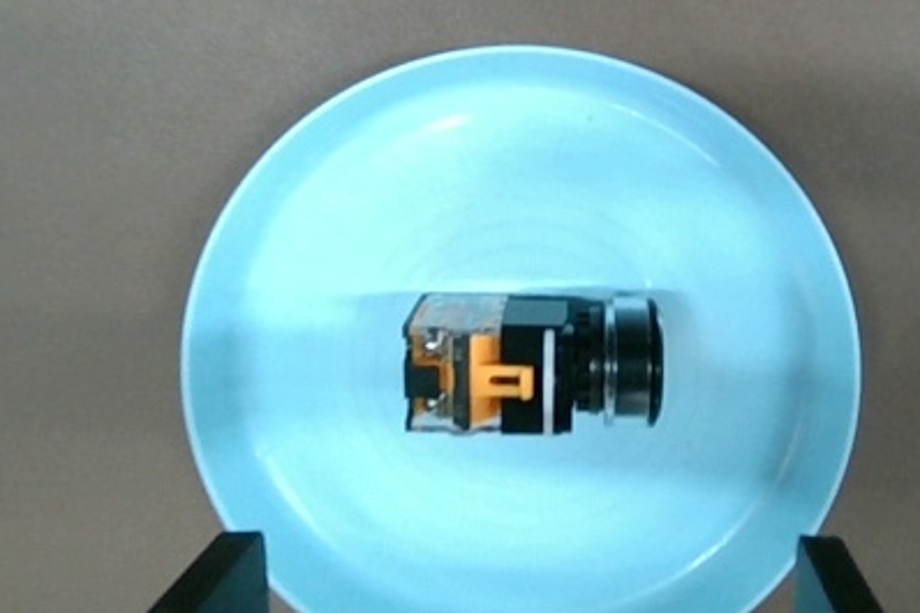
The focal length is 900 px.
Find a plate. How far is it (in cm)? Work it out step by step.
Location: (306, 262)
Endpoints: (181, 370), (861, 370)
Apparent span = 861 - 181 = 680 px
Physical span ≈ 18.5 cm
Depth = focal length · physical span / apparent span = 900 · 18.5 / 680 = 24.5 cm
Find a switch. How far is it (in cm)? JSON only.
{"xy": [532, 368], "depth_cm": 22.5}
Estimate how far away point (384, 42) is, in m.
0.25
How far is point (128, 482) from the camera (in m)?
0.27
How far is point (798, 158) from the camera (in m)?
0.25
